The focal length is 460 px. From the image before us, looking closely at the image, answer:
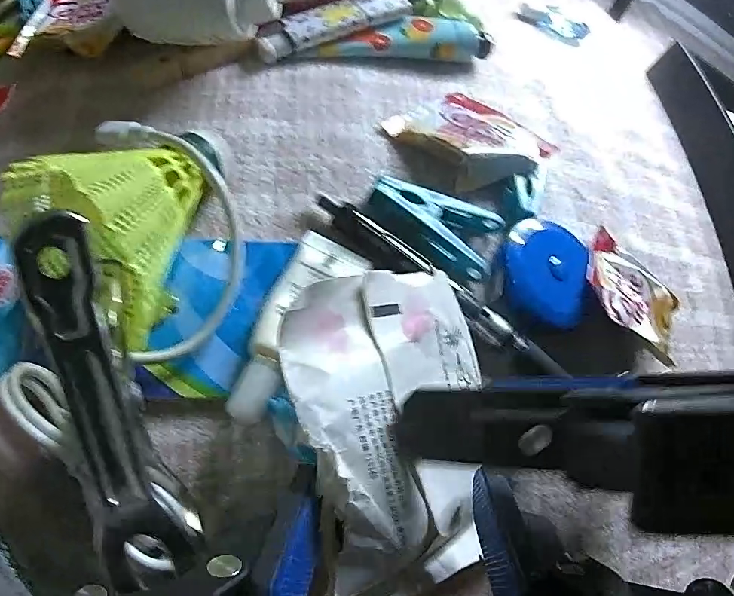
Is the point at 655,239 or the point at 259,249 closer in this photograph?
the point at 259,249

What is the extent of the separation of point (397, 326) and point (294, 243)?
0.05m

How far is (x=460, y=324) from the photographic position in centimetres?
13.5

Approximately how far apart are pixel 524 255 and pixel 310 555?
131 mm

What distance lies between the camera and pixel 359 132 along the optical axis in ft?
0.62

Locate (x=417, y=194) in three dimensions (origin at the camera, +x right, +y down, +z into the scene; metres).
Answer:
(0.018, -0.039, 0.169)

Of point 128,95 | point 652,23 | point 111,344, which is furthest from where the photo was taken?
point 652,23

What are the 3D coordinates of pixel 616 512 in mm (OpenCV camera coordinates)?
(102, 86, 154)

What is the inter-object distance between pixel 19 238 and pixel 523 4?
358 mm

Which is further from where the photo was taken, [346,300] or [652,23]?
[652,23]

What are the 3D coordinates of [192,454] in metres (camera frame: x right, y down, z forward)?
(-0.053, 0.045, 0.125)

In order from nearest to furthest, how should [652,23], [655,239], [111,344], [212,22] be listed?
[111,344] → [212,22] → [655,239] → [652,23]

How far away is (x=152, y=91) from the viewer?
0.565 feet

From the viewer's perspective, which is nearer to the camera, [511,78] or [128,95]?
[128,95]

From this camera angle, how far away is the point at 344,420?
0.10 metres

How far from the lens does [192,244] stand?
0.15m

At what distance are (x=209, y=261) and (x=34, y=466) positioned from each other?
0.09 m

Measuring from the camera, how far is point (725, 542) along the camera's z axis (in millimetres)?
164

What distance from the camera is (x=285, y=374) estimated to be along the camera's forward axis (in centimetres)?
10.5

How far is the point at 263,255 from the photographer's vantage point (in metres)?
0.15

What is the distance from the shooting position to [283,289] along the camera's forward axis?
140 millimetres

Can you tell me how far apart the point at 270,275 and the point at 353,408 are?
2.29 inches

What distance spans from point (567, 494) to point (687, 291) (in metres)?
0.15
